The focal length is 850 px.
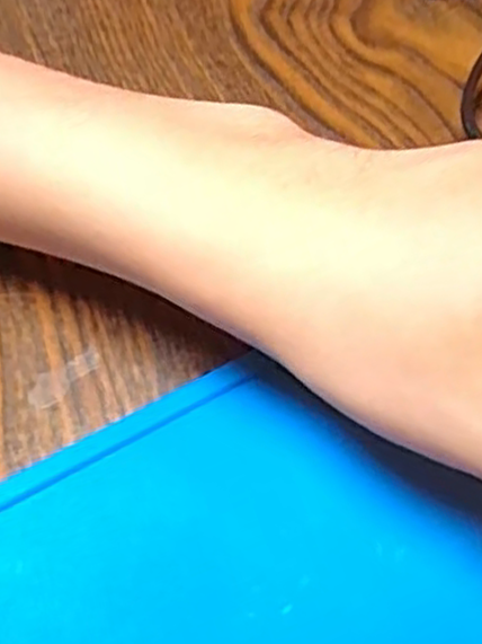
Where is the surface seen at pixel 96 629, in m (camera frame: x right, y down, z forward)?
(-0.030, 0.064, 0.182)

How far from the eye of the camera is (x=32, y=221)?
0.555 feet

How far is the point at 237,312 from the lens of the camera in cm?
15.0

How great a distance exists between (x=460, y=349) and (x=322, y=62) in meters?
0.151

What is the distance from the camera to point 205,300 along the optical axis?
15.2 centimetres

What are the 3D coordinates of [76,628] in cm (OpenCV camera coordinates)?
(-3.4, 6.4, 18.3)

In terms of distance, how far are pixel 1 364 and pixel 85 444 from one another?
3.3cm

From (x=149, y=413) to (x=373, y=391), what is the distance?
3.00 inches

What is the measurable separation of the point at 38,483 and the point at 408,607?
8.4 cm

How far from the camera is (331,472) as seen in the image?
0.189m

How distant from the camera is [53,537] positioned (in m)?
0.190

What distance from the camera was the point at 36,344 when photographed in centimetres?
21.3

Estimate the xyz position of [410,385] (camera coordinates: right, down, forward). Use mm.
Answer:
(26, 9, 129)

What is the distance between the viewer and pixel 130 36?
260 millimetres

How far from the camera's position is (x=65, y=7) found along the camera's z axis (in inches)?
10.58

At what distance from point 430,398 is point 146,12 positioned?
184 mm

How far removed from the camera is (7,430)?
20.2cm

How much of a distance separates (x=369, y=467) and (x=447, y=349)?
0.071m
